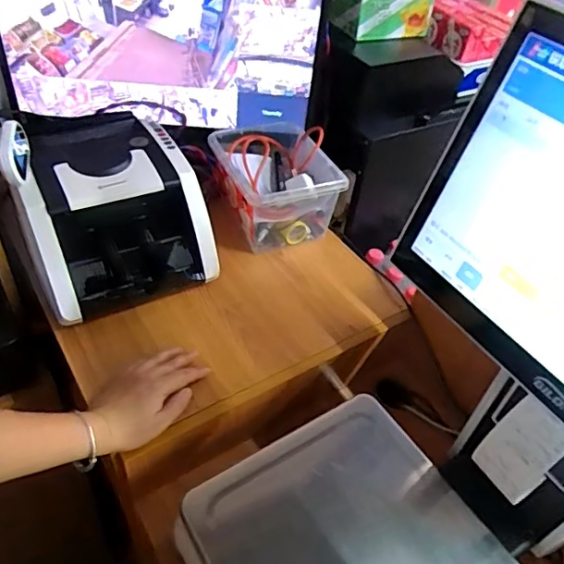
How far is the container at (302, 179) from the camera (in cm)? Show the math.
Endpoints: (261, 126), (307, 241)
Real span ≈ 19.9 cm
Apparent span = sqrt((307 - 261)^2 + (241 - 126)^2) = 124 px
Focal length ≈ 520 px
Distance from the camera = focal length * real span / apparent span = 520 * 19.9 / 124 = 83.5 cm
